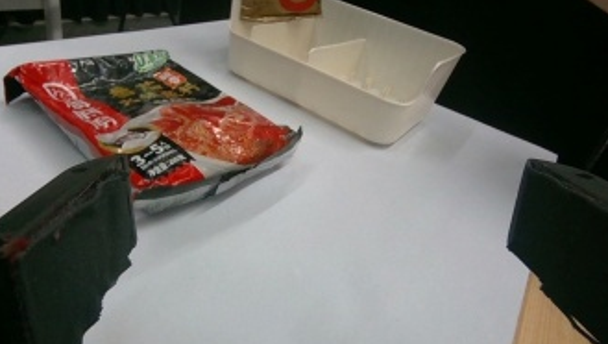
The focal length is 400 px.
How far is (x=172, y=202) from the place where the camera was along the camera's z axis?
0.24 meters

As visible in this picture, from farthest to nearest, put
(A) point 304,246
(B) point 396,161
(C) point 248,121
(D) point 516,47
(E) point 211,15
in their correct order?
(E) point 211,15 → (D) point 516,47 → (B) point 396,161 → (C) point 248,121 → (A) point 304,246

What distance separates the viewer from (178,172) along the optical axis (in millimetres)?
230

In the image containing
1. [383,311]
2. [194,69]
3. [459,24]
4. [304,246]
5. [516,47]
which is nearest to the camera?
[383,311]

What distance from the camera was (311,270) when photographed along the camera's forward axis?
0.24 meters

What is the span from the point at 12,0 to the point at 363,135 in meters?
1.70

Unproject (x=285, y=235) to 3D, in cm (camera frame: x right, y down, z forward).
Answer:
(-1.2, 4.2, 26.4)

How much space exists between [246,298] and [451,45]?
0.35 metres

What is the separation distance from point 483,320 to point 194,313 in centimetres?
16.9

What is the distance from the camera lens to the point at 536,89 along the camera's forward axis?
25.37 inches

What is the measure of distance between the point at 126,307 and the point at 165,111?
15.1 cm

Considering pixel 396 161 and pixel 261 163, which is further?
pixel 396 161

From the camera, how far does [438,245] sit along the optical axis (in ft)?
0.97

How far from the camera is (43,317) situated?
58mm

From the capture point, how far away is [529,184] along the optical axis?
0.09m

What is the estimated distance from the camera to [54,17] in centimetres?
155.9

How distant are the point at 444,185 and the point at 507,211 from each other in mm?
56

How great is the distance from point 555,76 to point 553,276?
0.65 m

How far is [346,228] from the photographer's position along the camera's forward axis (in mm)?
285

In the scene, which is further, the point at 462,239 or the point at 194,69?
the point at 194,69

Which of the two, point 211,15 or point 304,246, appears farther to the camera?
point 211,15

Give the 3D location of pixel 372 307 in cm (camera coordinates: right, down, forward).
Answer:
(3.9, 7.7, 23.3)

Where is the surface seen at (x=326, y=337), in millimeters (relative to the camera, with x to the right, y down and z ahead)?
(11, 85, 210)
